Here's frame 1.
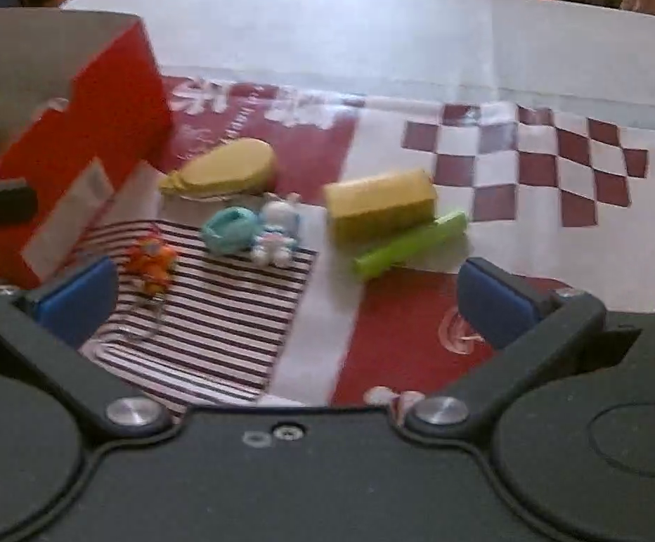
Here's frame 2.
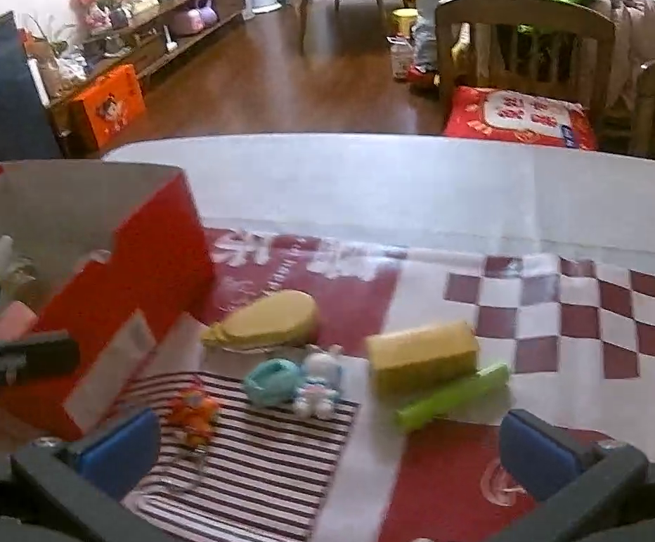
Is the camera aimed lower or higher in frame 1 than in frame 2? Lower.
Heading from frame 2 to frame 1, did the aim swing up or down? Down.
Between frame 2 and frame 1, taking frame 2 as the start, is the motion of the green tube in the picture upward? Yes.
